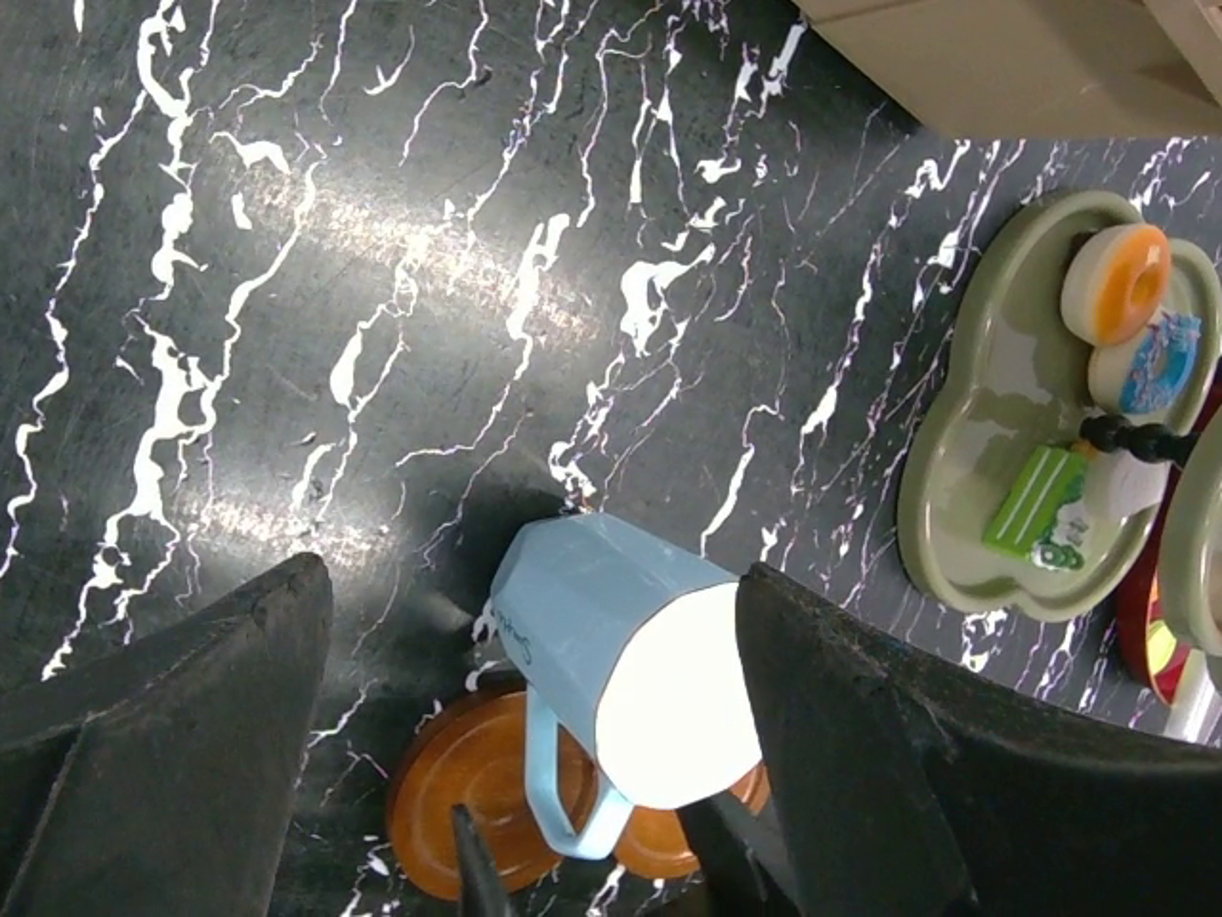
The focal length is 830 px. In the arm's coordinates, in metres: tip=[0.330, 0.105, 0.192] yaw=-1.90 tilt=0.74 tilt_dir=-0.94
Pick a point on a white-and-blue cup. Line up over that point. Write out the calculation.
White-and-blue cup: pixel (610, 602)
Spot straight below the gripper: (310, 389)
Offset right in the picture ≈ 0.075 m
Offset up in the picture ≈ -0.064 m
Picture right, in the arm's axes = (cos(yaw), sin(yaw)) = (cos(-1.90), sin(-1.90)) = (-0.323, -0.946)
Picture up, in the arm's axes = (-sin(yaw), cos(yaw)) = (0.946, -0.323)
Move = offset right × picture right + offset up × picture up = 0.075 × (-0.323, -0.946) + (-0.064) × (0.946, -0.323) = (-0.085, -0.050) m
Goal = tip + move = (0.330, 0.105) + (-0.085, -0.050) = (0.245, 0.055) m
Length of the move = √((-0.085)² + (-0.050)²) = 0.099 m
Lined up before the move (within 0.02 m)? 0.099 ≥ 0.02, so no
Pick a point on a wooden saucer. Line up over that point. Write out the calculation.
Wooden saucer: pixel (464, 755)
Spot straight below the gripper: (310, 389)
Offset right in the picture ≈ 0.051 m
Offset up in the picture ≈ -0.164 m
Picture right, in the arm's axes = (cos(yaw), sin(yaw)) = (cos(-1.90), sin(-1.90)) = (-0.323, -0.946)
Picture up, in the arm's axes = (-sin(yaw), cos(yaw)) = (0.946, -0.323)
Move = offset right × picture right + offset up × picture up = 0.051 × (-0.323, -0.946) + (-0.164) × (0.946, -0.323) = (-0.172, 0.005) m
Goal = tip + move = (0.330, 0.105) + (-0.172, 0.005) = (0.158, 0.110) m
Length of the move = √((-0.172)² + 0.005²) = 0.172 m
Lined up before the move (within 0.02 m)? 0.172 ≥ 0.02, so no
